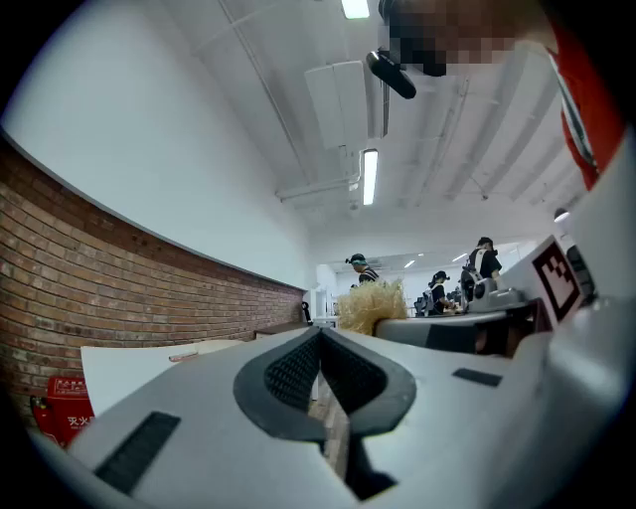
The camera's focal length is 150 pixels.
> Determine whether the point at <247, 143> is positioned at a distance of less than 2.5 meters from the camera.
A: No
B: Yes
B
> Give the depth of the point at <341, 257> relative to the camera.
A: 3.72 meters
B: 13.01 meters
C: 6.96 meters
A
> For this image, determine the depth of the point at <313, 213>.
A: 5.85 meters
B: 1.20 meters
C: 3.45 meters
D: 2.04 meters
C
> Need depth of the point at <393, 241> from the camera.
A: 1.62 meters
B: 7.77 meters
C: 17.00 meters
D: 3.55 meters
D
